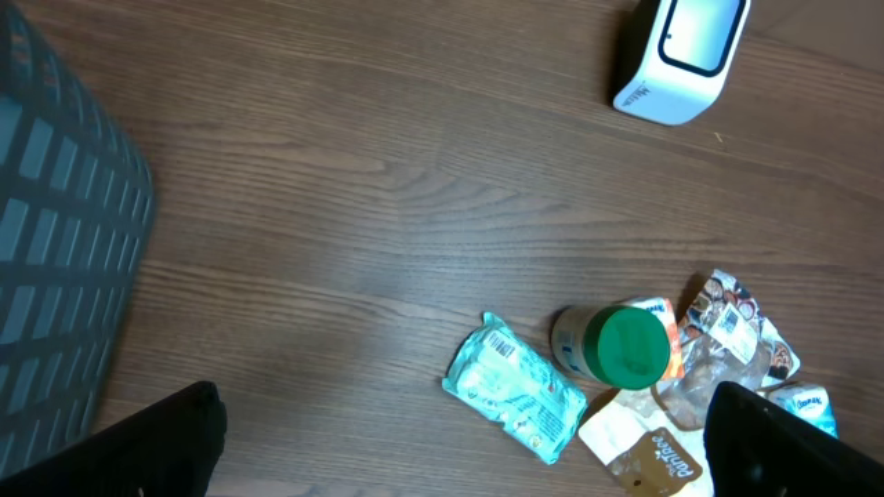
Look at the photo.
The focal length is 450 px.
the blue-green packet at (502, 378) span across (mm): 70
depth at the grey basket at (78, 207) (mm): 249
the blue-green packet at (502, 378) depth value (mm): 390
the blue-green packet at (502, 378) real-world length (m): 0.12
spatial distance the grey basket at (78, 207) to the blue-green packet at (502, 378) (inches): 13
